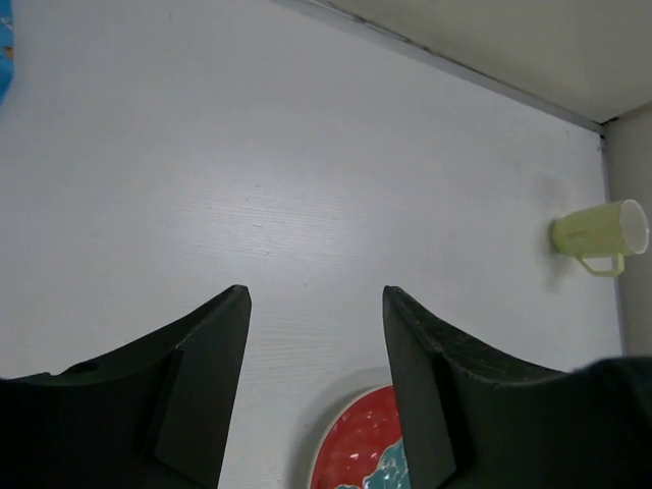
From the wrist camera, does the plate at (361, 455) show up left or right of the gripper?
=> right
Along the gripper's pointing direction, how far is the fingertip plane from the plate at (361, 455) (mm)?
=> roughly 14 mm
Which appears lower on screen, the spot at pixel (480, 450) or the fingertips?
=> the spot at pixel (480, 450)
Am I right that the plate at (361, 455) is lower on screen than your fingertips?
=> yes
